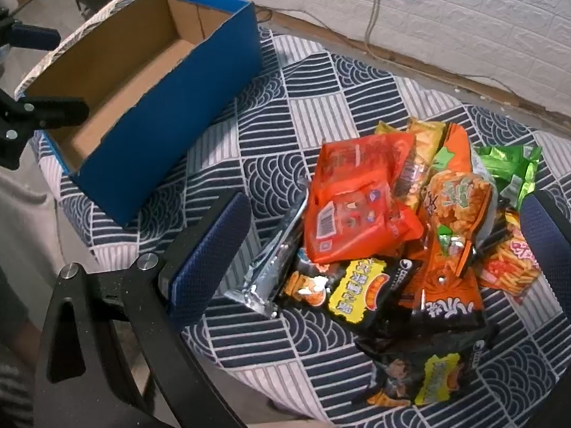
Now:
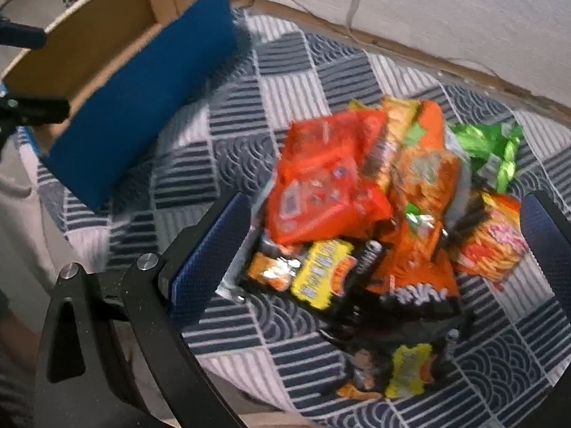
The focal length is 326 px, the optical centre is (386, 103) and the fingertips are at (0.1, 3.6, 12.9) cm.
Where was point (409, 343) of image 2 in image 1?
[439, 353]
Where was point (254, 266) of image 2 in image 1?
[291, 284]
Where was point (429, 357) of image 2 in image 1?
[457, 366]
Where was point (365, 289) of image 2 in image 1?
[397, 304]
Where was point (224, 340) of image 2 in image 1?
[257, 353]
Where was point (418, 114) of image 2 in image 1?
[444, 137]
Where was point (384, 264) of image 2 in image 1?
[414, 281]
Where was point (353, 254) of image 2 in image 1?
[386, 272]
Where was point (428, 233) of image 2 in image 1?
[459, 252]
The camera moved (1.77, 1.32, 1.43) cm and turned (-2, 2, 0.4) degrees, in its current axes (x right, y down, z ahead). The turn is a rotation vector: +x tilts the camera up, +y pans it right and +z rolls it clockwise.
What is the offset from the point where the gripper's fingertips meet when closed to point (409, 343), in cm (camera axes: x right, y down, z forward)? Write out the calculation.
Match in image 1: (439, 353)
Lens distortion: too large to triangulate
Depth ≈ 17.4 cm
Right of the camera ≈ 1.5 cm
Down from the camera ≈ 16.0 cm
From the fingertips = (right, down, depth) − fingertips = (1.5, 16.0, 17.4) − (0.1, 3.6, 12.9) = (1.4, 12.4, 4.5) cm
Would closing now pinch that exact spot? no
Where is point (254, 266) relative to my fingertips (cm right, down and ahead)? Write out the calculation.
Match in image 1: (291, 284)
Lens distortion: too large to triangulate
Depth ≈ 21.8 cm
Right of the camera ≈ -10.4 cm
Down from the camera ≈ 12.9 cm
From the fingertips = (right, down, depth) − fingertips = (-10.4, 12.9, 21.8) − (0.1, 3.6, 12.9) = (-10.5, 9.3, 8.9) cm
Would closing now pinch that exact spot? no
